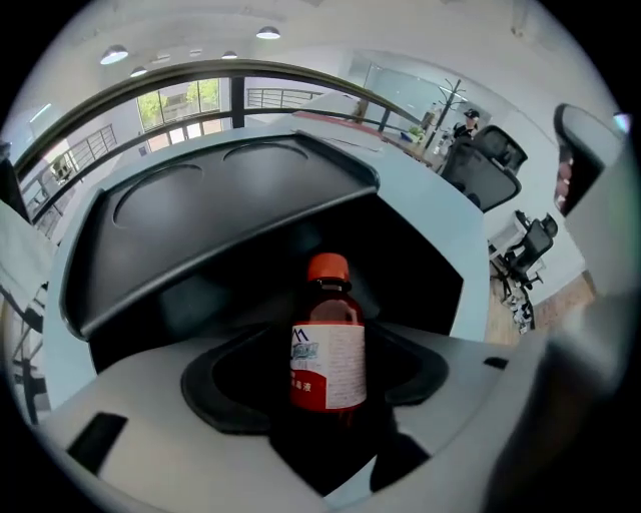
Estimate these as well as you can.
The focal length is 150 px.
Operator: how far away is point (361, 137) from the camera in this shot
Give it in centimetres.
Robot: 39.3 centimeters or so.
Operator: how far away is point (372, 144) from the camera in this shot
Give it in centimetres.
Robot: 39.8 centimeters or so.
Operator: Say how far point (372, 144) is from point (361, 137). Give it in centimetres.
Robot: ~4.1 centimeters
